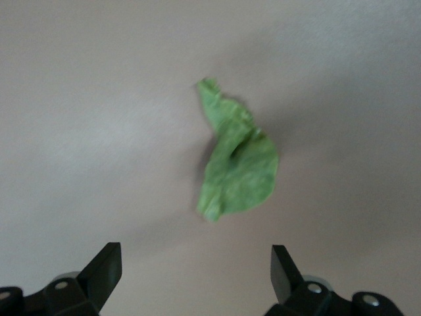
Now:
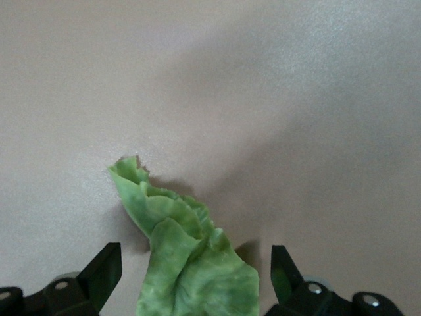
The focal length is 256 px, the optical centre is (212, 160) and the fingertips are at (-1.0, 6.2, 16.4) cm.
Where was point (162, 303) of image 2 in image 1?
[221, 166]
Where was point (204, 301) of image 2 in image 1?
[243, 172]
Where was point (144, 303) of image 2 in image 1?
[211, 164]
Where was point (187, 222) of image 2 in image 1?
[242, 120]
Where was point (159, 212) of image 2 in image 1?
[226, 112]
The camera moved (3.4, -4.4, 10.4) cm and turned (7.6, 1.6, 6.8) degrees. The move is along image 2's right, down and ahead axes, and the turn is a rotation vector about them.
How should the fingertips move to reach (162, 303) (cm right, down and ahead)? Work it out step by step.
In image 1: (221, 166)
Lens distortion: small
With the camera's turn undone = (221, 166) rotated by (-7.6, -1.6, -6.8) degrees = (217, 199)
Disparity in y = 199 - 303 = -104 px
Pixels from centre = 199 - 160 = 39 px
Depth = (focal length * move down - pixels from centre * move ahead) / disparity = (256 * (-4.4) - 39 * 10.4) / (-104) = (-1126.4 - 405.6) / (-104) = -1532 / (-104) = 14.7 cm
Right of the camera = (x - centre x) * depth / focal length = (162 - 212) * 14.7 / 256 = -2.9 cm
Down from the camera = (y - centre y) * depth / focal length = (303 - 160) * 14.7 / 256 = 8.2 cm
Offset = (right, down, depth) - fingertips = (-2.9, 8.2, 14.7) - (-1.0, 6.2, 16.4) = (-1.9, 2.0, -1.7) cm
Between the fingers? no
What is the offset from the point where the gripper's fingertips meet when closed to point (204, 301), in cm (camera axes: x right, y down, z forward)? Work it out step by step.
In image 1: (243, 172)
Lens distortion: small
With the camera's turn undone = (243, 172) rotated by (-7.6, -1.6, -6.8) degrees = (239, 203)
Disparity in y = 203 - 301 = -98 px
Pixels from centre = 203 - 160 = 43 px
Depth = (focal length * move down - pixels from centre * move ahead) / disparity = (256 * (-4.4) - 43 * 10.4) / (-98) = (-1126.4 - 447.2) / (-98) = -1573.6 / (-98) = 16.1 cm
Right of the camera = (x - centre x) * depth / focal length = (204 - 212) * 16.1 / 256 = -0.5 cm
Down from the camera = (y - centre y) * depth / focal length = (301 - 160) * 16.1 / 256 = 8.9 cm
Offset = (right, down, depth) - fingertips = (-0.5, 8.9, 16.1) - (-1.0, 6.2, 16.4) = (0.5, 2.7, -0.3) cm
Between the fingers? no
